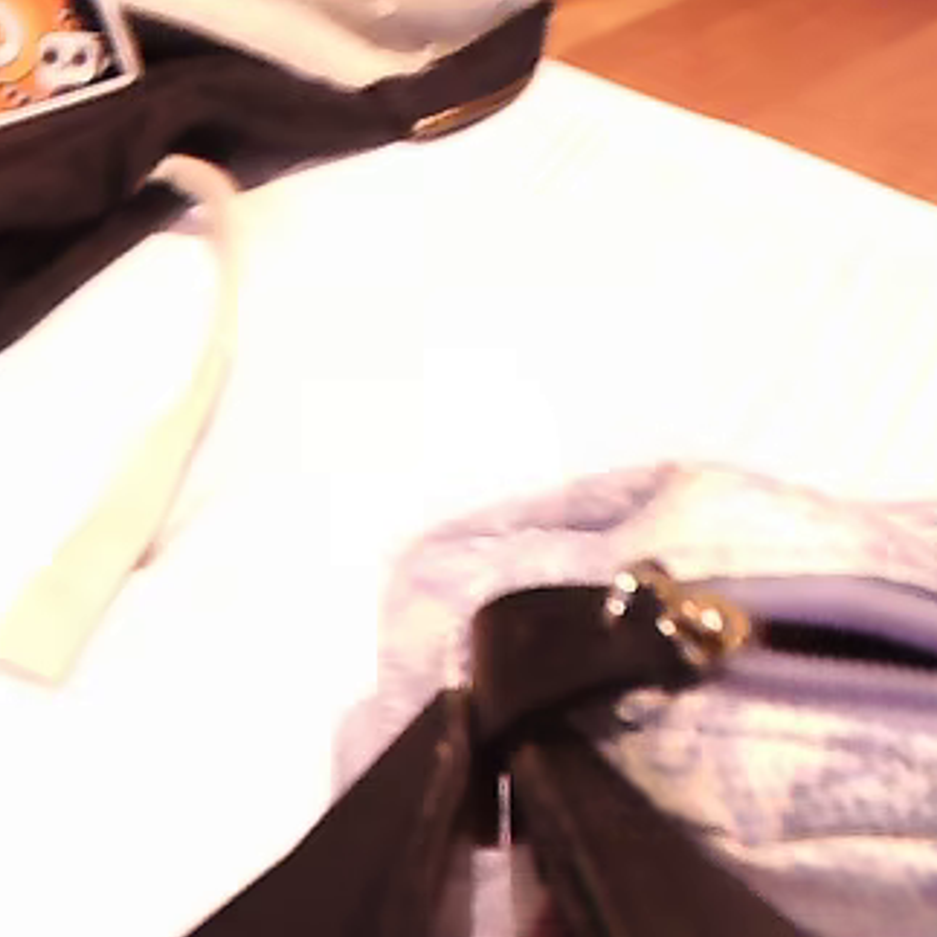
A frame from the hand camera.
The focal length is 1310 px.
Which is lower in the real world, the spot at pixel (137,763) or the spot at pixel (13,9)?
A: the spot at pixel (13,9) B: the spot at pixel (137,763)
B
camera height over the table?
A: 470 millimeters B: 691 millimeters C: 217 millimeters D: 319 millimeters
C
